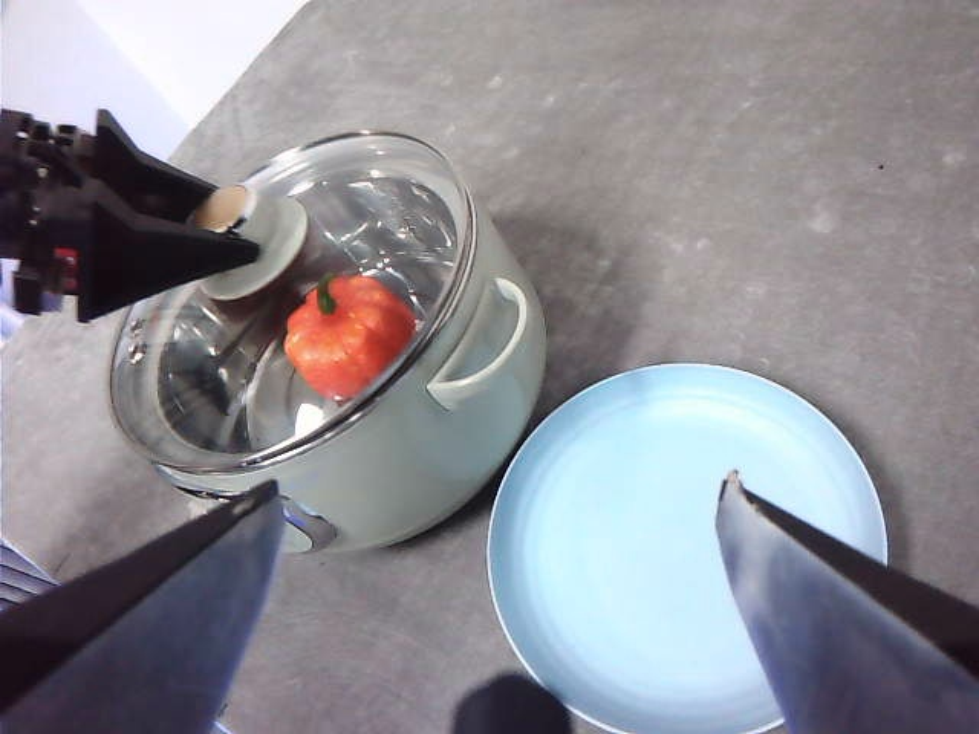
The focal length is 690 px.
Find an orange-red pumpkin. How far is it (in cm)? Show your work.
Position in the image: (349, 338)
Edge pixels: (302, 377), (389, 290)
Apparent span = sqrt((389 - 302)^2 + (377 - 290)^2) = 123 px
Actual span ≈ 7.4 cm
Depth = focal length * actual span / apparent span = 690 * 7.4 / 123 = 41.5 cm
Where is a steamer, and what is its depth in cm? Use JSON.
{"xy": [461, 430], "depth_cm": 36.7}
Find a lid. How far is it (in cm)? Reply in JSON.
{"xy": [384, 201], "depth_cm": 45.1}
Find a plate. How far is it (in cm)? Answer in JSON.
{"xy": [689, 535], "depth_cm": 36.9}
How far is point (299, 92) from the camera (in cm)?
81.4
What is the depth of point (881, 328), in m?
0.39
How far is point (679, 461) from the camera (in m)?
0.39
